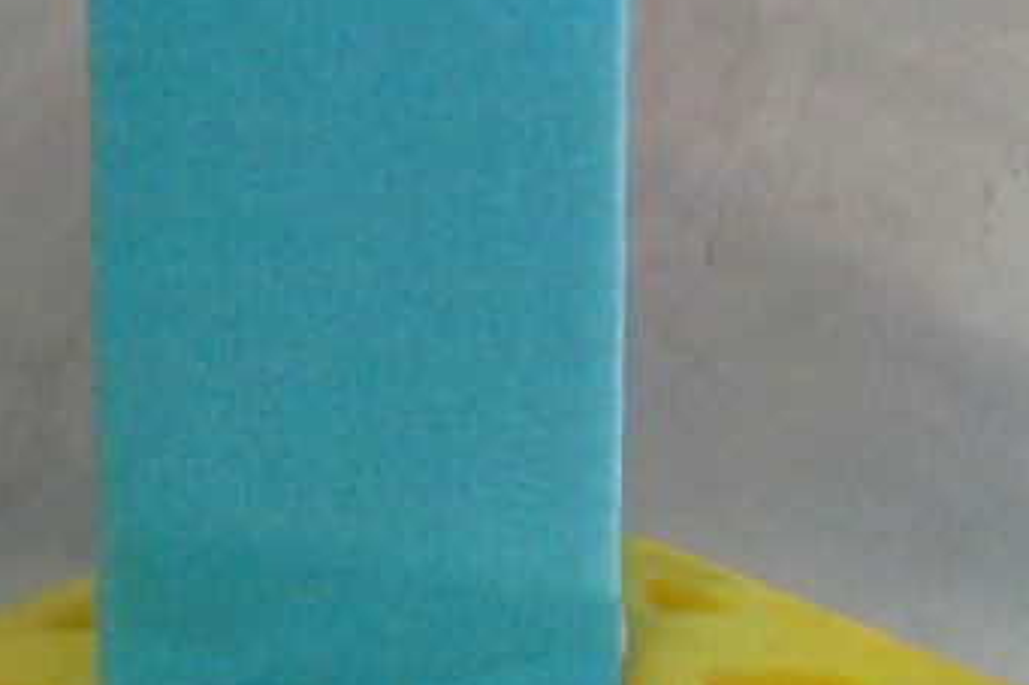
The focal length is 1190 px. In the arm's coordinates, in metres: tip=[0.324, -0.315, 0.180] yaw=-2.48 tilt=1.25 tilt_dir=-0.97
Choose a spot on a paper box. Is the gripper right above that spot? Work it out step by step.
Paper box: at (351, 261)
Where the gripper would land: (373, 621)
Error right in the picture: about -0.008 m
Error up in the picture: about 0.003 m
Picture right, in the arm's axes = (cos(yaw), sin(yaw)) = (cos(-2.48), sin(-2.48)) = (-0.789, -0.614)
Picture up, in the arm's axes = (-sin(yaw), cos(yaw)) = (0.614, -0.789)
Move = error right * picture right + error up * picture up = -0.008 * (-0.789, -0.614) + 0.003 * (0.614, -0.789) = (0.008, 0.003) m
Goal = tip + move = (0.324, -0.315) + (0.008, 0.003) = (0.332, -0.312) m
Length of the move = sqrt(0.008^2 + 0.003^2) = 0.009 m
Lined up (within 0.02 m)? 0.009 < 0.02, so yes
